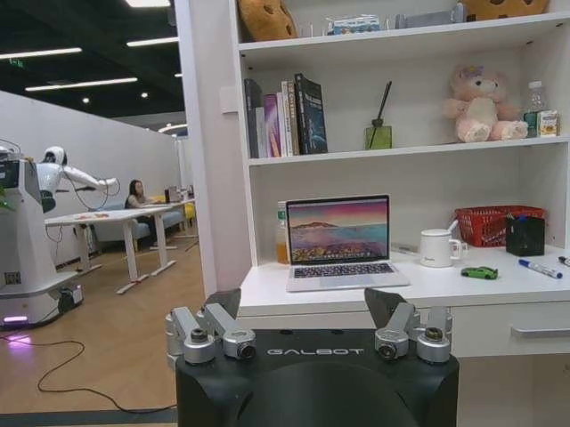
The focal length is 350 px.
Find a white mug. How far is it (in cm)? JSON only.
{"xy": [440, 249], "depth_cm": 92.2}
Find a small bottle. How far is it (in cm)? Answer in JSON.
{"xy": [280, 224], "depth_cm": 106.0}
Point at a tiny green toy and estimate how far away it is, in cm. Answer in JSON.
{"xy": [487, 273], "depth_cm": 82.3}
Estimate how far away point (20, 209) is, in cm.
244.1
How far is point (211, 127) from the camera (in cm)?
125.5
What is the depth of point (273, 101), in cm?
106.2
